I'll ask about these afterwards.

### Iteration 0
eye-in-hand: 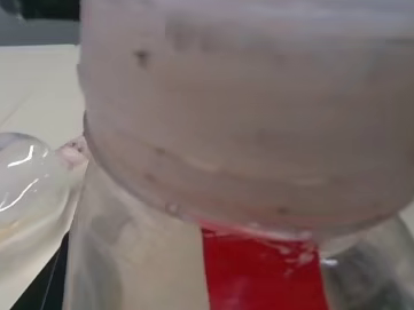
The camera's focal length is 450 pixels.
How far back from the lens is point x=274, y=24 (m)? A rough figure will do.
about 0.06 m

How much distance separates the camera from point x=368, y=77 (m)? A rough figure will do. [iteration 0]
about 0.07 m


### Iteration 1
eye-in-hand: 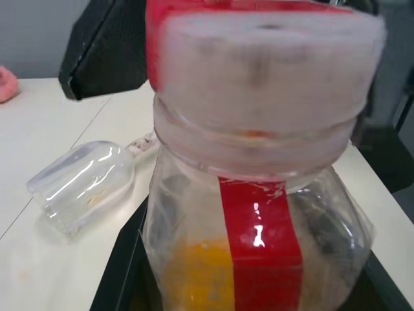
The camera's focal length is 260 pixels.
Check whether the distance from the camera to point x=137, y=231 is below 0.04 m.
nope

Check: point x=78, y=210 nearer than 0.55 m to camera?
yep

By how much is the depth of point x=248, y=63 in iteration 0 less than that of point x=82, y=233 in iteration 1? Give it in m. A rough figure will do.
0.18 m

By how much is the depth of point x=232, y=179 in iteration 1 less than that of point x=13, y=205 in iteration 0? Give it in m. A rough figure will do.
0.17 m


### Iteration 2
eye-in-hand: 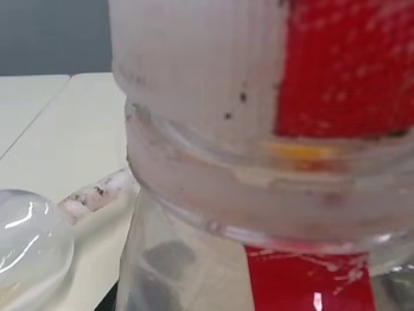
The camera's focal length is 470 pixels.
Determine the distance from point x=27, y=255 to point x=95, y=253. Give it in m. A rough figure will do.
about 0.06 m

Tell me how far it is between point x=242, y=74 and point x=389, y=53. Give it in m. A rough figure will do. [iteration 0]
about 0.02 m

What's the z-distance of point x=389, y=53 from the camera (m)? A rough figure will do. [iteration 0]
about 0.07 m

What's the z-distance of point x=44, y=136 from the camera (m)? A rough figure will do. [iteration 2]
about 0.47 m

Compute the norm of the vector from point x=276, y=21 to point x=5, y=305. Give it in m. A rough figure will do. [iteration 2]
about 0.19 m

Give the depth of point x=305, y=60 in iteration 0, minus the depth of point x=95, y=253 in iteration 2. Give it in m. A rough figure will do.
-0.23 m

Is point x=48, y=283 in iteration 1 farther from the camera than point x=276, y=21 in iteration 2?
yep

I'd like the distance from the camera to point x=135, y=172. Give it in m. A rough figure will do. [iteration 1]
about 0.30 m

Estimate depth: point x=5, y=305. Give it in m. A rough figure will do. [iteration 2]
about 0.23 m

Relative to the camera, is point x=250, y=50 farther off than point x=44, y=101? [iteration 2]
nope

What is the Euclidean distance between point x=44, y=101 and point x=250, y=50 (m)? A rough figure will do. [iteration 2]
about 0.47 m

